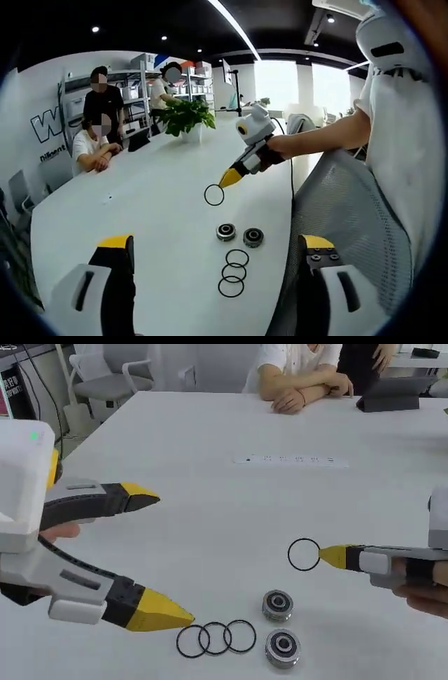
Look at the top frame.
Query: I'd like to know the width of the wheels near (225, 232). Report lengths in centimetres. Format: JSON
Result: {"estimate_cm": 3.9}
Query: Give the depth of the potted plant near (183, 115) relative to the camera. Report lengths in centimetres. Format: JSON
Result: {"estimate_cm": 83.8}
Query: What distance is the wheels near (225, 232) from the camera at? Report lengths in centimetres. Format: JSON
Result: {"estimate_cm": 28.7}
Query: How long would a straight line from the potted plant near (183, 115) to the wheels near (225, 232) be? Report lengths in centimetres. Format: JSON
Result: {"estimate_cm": 75.6}
